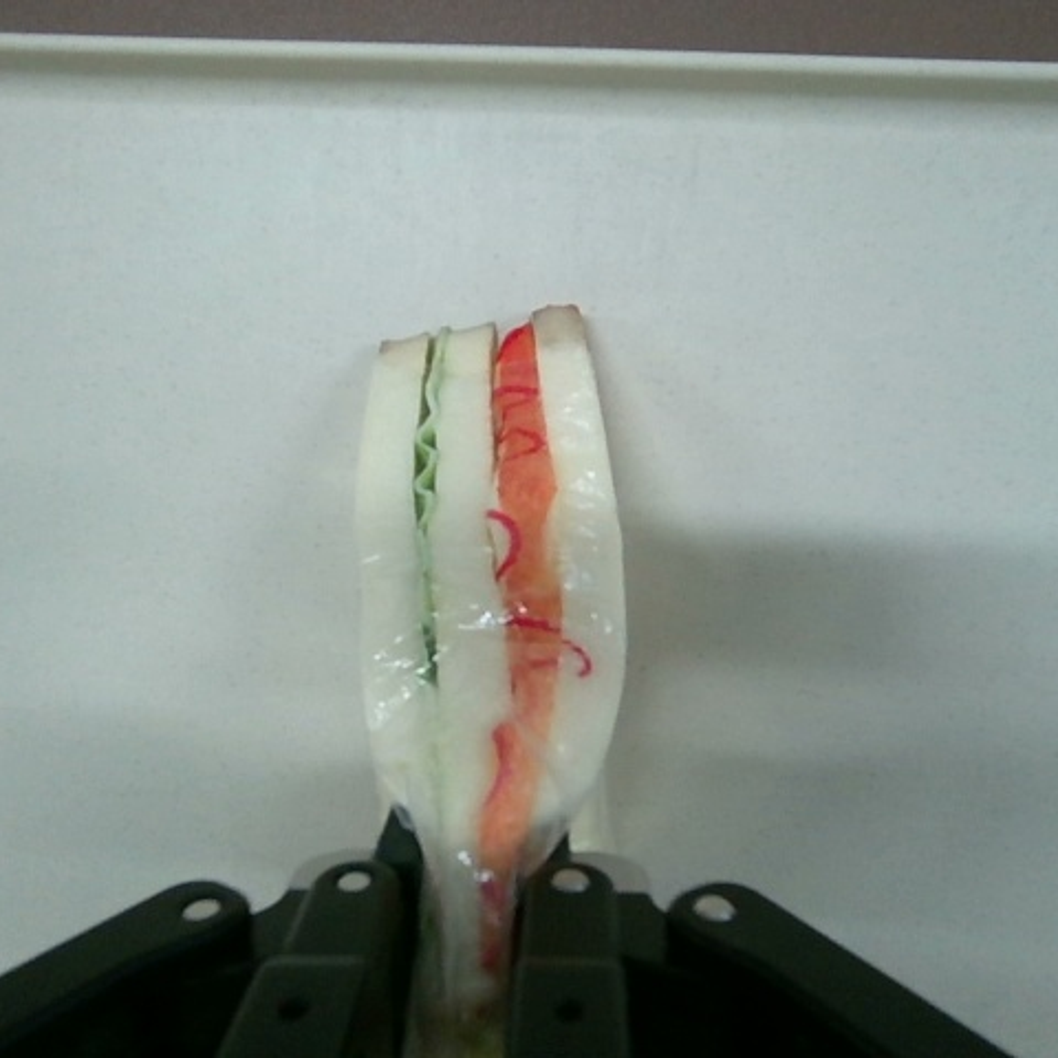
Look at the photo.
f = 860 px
- camera to the sandwich seen at x=486, y=640 distance pls
Answer in centimetres.
- about 14.3 cm
- How wide is the sandwich seen at x=486, y=640, for grasping purposes, in centimetres?
- about 4.5 cm
